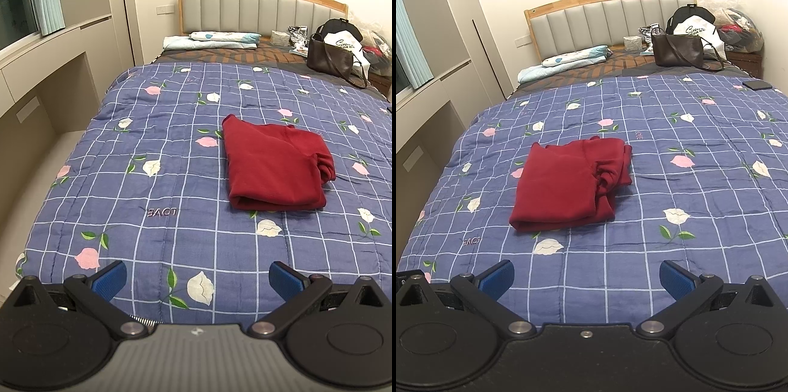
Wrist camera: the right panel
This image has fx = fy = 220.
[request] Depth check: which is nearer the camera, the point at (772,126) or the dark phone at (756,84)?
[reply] point at (772,126)
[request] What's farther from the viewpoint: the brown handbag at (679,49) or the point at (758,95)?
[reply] brown handbag at (679,49)
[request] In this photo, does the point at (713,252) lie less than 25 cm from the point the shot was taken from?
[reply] No.
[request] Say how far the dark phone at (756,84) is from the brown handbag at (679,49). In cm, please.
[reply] 49.8
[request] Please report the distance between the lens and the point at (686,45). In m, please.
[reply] 1.001
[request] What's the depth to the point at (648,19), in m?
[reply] 1.440
